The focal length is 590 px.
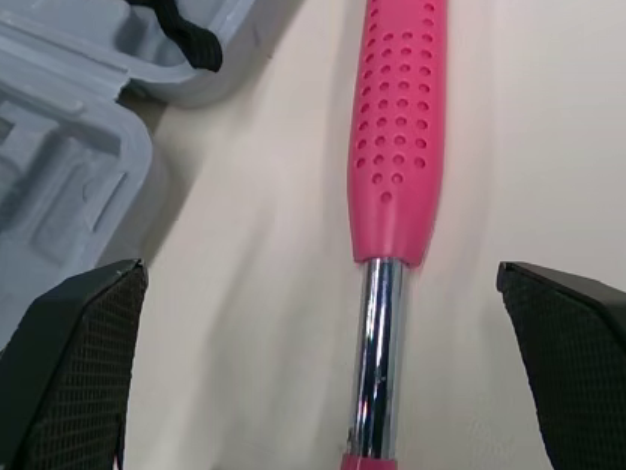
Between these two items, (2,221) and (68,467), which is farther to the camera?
(2,221)

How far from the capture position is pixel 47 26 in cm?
14.9

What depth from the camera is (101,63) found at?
0.14m

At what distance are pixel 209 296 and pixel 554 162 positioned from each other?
0.285ft

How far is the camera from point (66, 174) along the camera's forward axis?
0.15m

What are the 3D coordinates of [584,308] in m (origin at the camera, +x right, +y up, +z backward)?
(0.036, -0.010, -0.080)

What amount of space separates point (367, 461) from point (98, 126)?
0.317 feet

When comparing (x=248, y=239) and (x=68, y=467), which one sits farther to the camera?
(x=248, y=239)

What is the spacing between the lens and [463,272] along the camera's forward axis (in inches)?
5.33

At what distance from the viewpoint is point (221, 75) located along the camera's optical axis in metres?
0.14

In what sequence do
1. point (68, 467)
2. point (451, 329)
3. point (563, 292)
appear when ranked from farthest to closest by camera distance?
point (451, 329) → point (563, 292) → point (68, 467)

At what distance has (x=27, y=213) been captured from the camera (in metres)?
0.14

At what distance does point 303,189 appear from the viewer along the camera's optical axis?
0.14 meters

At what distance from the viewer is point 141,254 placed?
0.480ft

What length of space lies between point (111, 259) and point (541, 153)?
10.1 cm

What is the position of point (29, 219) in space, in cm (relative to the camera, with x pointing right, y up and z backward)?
(-7.2, 0.4, -14.4)

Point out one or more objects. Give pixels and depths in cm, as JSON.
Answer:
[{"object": "steel shaft", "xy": [373, 358], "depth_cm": 12.5}]

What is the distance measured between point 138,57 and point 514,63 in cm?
9.5
